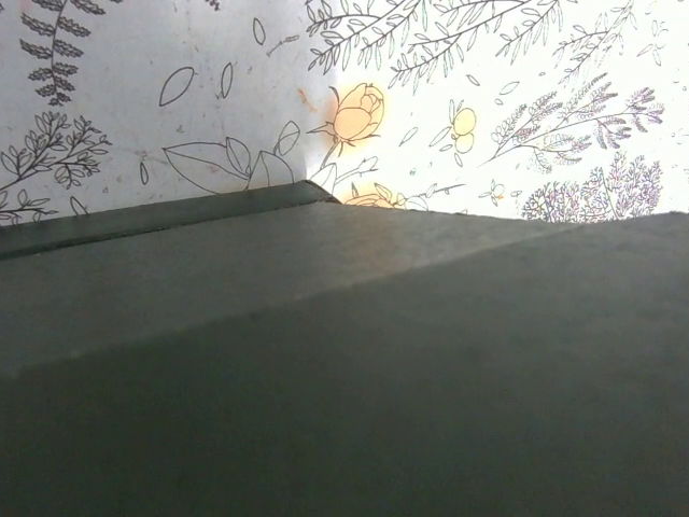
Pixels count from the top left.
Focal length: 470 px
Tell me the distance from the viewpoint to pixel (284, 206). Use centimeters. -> 13.6 cm.
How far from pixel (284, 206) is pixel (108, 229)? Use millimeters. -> 48 mm.
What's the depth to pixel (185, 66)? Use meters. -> 0.117 m.
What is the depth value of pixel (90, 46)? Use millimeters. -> 105 mm.
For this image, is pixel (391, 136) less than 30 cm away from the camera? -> Yes.
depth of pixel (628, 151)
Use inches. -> 8.8 in.
